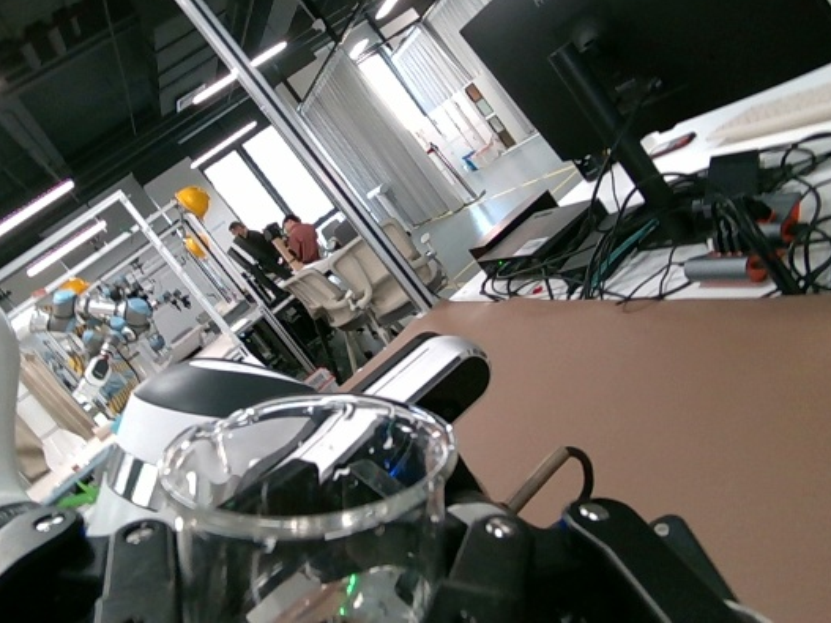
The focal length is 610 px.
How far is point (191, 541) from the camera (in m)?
0.101
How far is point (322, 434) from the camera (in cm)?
13.5
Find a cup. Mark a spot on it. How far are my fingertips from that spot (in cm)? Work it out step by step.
Where the fingertips would meet: at (335, 469), depth: about 16.4 cm
Cup: at (306, 500), depth: about 12.3 cm
Ahead = object depth - fingertip depth = 12.3 - 16.4 = -4.1 cm
Right of the fingertips: about -0.3 cm
Down from the fingertips: about -0.9 cm
Straight-line distance = sqrt(ahead^2 + right^2 + down^2) = sqrt((-4.1)^2 + (-0.3)^2 + (-0.9)^2) = 4.2 cm
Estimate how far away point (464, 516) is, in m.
0.117
